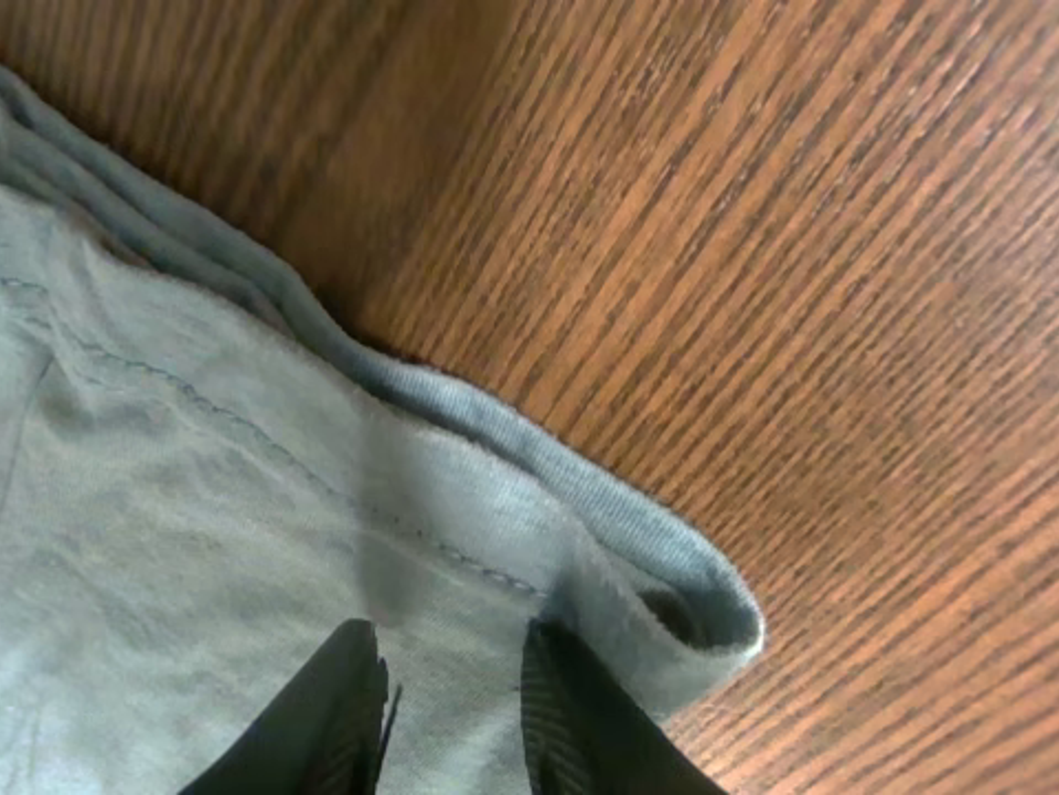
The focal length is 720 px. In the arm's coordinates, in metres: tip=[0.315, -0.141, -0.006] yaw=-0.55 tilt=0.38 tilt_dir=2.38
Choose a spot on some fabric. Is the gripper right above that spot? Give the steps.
Fabric: at (102, 475)
Where the gripper would land: (458, 645)
Error right in the picture ≈ -0.061 m
Error up in the picture ≈ 0.015 m
Picture right, in the arm's axes = (cos(yaw), sin(yaw)) = (cos(-0.55), sin(-0.55)) = (0.853, -0.523)
Picture up, in the arm's axes = (-sin(yaw), cos(yaw)) = (0.523, 0.853)
Move = error right · picture right + error up · picture up = -0.061 · (0.853, -0.523) + 0.015 · (0.523, 0.853) = (-0.044, 0.045) m
New position = tip + move = (0.315, -0.141) + (-0.044, 0.045) = (0.271, -0.096) m
Length of the move = √((-0.044)² + 0.045²) = 0.063 m
Lined up (within 0.02 m)? 0.063 ≥ 0.02, so no
